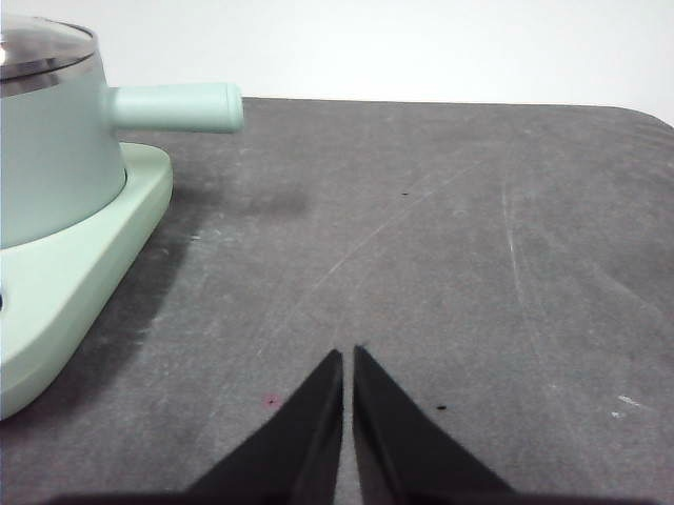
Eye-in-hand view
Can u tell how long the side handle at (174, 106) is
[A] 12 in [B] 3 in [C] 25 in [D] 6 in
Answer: B
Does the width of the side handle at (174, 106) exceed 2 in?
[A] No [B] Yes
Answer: A
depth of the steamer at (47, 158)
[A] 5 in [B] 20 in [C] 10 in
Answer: C
